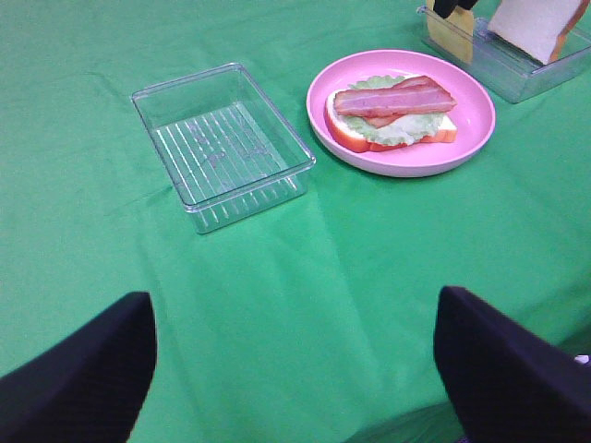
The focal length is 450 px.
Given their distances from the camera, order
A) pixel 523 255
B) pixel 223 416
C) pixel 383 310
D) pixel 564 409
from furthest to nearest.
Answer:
1. pixel 523 255
2. pixel 383 310
3. pixel 223 416
4. pixel 564 409

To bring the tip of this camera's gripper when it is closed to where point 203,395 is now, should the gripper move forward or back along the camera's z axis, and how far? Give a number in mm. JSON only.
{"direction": "forward", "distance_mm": 222}

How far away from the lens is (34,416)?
0.066 meters

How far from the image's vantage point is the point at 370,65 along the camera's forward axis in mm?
588

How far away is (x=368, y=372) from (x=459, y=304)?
27.1 centimetres

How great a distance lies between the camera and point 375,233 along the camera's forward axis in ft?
1.441

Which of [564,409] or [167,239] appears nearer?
[564,409]

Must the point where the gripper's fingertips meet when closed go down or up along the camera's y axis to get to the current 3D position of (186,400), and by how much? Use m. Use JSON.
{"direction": "down", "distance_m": 0.116}

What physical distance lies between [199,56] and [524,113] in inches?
16.92

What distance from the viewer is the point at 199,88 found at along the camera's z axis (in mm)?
540

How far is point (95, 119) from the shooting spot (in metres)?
0.551

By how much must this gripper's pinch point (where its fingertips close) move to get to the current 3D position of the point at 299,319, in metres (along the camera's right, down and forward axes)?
(0.005, 0.067, 0.260)

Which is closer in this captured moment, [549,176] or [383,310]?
[383,310]

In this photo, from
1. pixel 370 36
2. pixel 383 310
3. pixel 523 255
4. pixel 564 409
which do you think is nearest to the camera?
pixel 564 409

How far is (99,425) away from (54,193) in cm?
44.1

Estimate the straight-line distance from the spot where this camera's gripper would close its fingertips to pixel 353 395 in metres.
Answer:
0.253

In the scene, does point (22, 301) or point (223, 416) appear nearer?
point (223, 416)

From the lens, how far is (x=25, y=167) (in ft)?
1.635

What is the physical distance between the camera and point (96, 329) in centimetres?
9.5

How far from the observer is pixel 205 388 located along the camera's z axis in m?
0.346

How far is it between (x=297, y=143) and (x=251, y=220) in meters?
0.089

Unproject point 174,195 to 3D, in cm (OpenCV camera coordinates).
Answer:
(-12.4, -0.6, 47.1)

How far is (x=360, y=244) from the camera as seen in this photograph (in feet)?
1.415

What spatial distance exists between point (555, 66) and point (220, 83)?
40.3cm

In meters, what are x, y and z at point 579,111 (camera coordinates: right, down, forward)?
(0.347, -0.109, 0.558)

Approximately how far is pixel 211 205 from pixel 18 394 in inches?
13.10

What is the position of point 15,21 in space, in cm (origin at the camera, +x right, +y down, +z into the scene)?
(-42.5, -27.4, 70.1)
